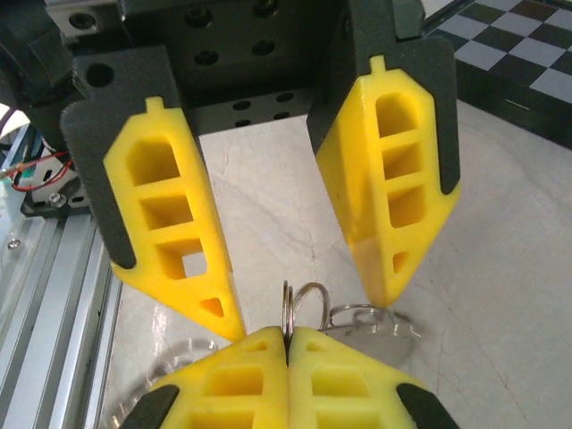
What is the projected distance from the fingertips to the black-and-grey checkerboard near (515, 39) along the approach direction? 34.2 cm
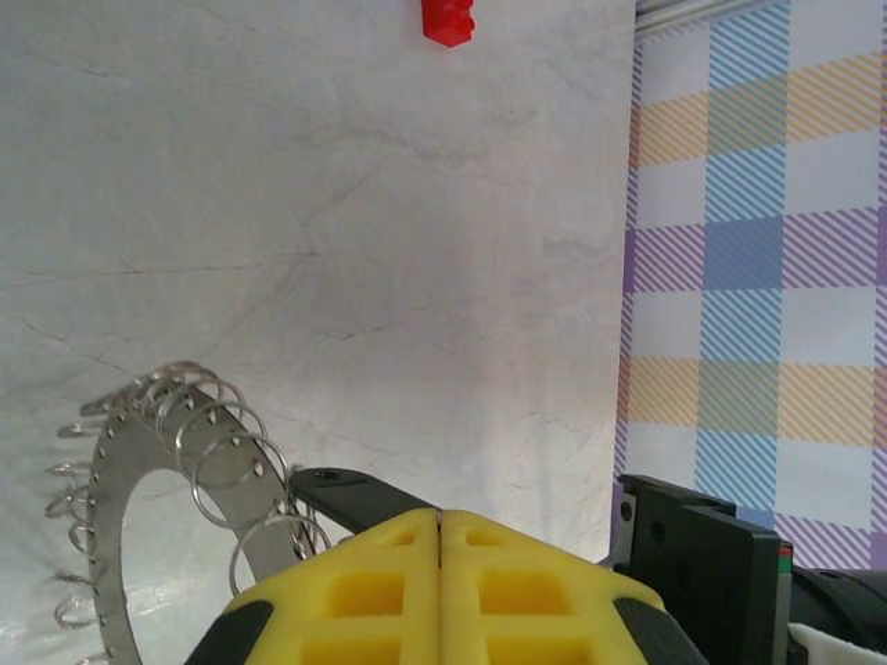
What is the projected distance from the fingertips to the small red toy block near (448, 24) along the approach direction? 35.8 cm
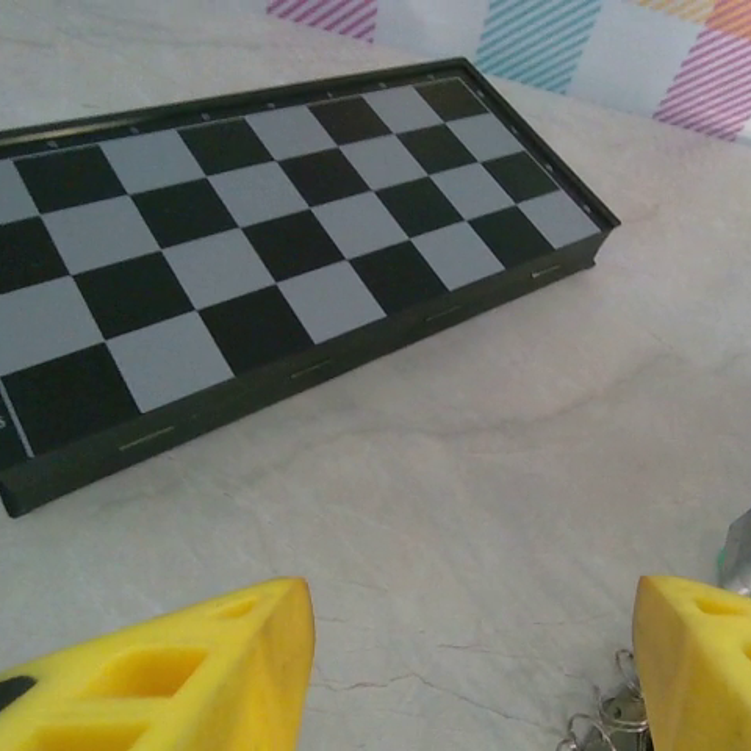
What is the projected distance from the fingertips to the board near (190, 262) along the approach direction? 22.3 cm
